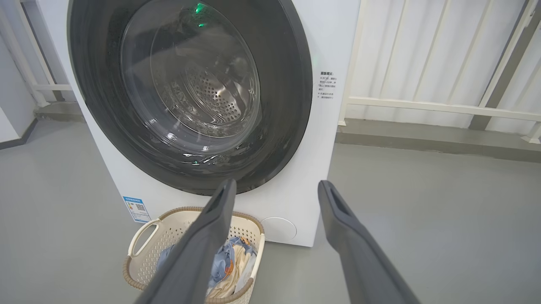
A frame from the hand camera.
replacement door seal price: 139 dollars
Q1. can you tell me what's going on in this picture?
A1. a gripper is pointed at a white front-loading washing machine with a basket of laundry on the grey floor in front of it.

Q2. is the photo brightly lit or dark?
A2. fairly bright, a bit hazy

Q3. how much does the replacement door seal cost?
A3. 139 dollars

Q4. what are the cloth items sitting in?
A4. they're in a light-coloured basket with handles.

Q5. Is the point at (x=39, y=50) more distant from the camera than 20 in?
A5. Yes.

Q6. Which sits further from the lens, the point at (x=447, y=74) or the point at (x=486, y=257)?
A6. The point at (x=447, y=74).

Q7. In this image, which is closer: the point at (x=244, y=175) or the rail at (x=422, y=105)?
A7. The point at (x=244, y=175).

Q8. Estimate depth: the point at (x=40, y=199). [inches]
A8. 29.7 in.

